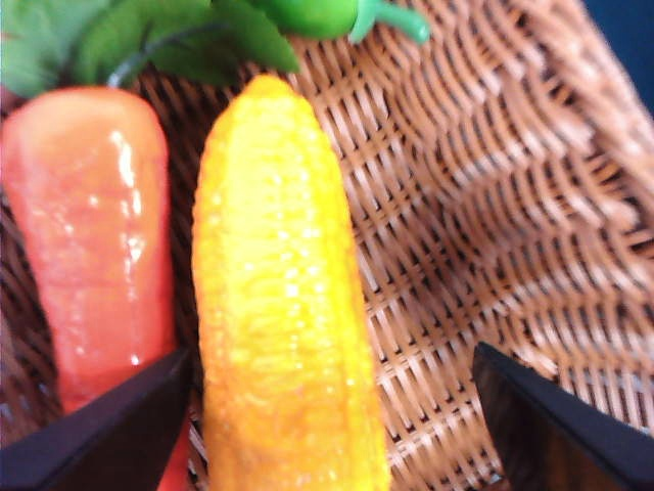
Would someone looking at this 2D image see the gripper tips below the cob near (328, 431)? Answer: No
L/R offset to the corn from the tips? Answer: Left: 0.015 metres
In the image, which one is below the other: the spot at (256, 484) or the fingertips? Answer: The spot at (256, 484)
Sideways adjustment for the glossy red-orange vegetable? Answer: Left: 0.062 metres
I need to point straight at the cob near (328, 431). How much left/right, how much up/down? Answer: Left: 0.002 metres / down: 0.008 metres
